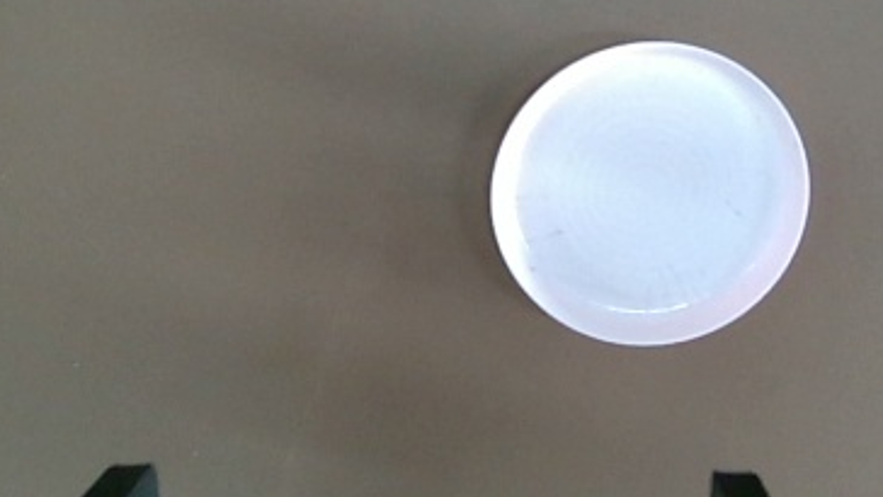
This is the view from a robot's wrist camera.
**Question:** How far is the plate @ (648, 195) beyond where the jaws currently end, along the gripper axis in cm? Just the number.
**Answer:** 40.0

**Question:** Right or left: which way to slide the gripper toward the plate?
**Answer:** right

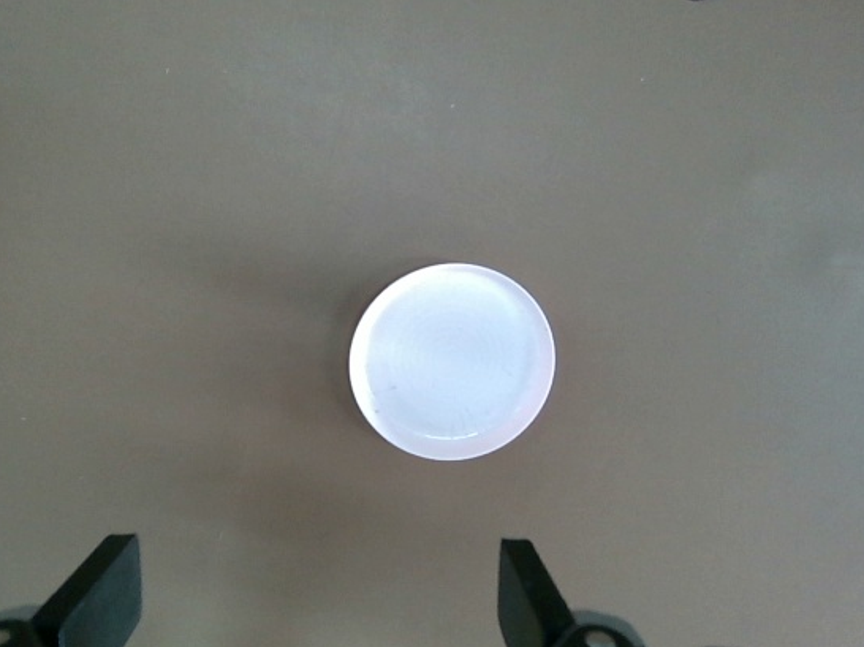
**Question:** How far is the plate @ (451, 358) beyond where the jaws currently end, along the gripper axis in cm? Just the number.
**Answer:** 40.4

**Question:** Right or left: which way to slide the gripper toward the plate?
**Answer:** right

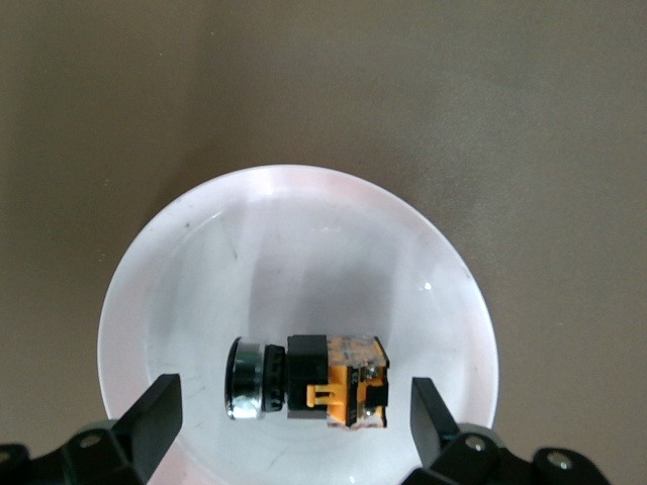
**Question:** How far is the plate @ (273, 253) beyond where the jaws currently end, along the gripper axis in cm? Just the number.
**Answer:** 3.4

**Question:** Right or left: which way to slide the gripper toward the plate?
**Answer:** left

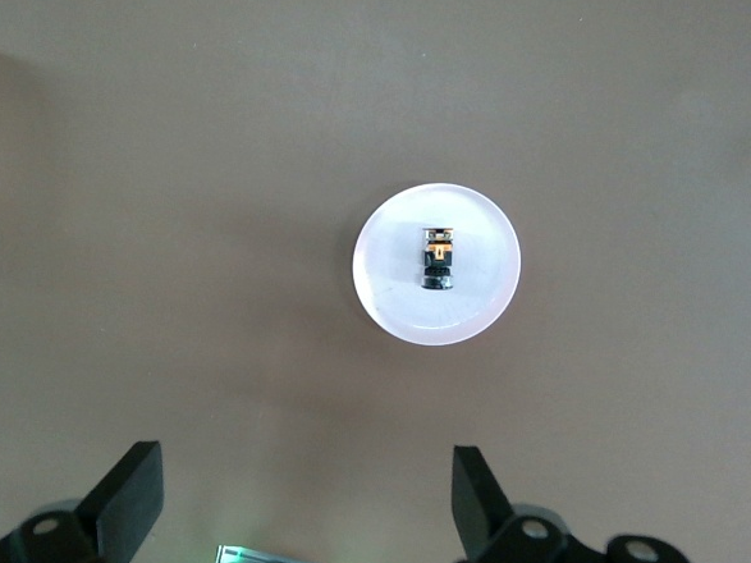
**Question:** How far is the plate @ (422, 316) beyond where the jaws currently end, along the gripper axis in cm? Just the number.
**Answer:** 41.4

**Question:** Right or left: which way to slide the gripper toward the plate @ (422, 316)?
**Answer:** right

